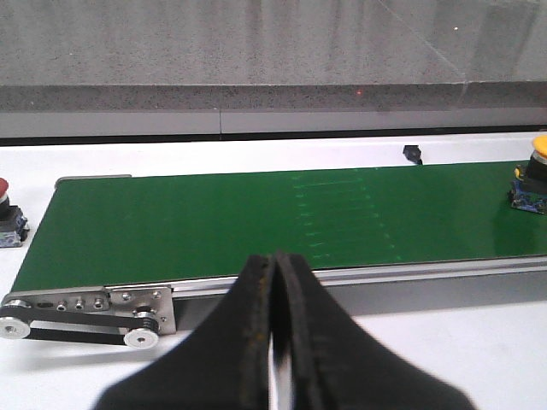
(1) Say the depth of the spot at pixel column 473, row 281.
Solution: 17.7 inches.
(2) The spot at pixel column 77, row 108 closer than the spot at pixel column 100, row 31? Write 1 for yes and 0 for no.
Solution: 1
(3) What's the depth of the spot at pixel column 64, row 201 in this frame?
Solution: 17.0 inches.
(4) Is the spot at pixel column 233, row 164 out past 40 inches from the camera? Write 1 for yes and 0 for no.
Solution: 0
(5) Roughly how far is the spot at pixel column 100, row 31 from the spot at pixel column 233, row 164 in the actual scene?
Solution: 15.0 inches.
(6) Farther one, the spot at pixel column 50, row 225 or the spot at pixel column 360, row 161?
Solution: The spot at pixel column 360, row 161.
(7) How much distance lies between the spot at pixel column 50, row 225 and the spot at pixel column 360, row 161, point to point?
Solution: 16.3 inches.
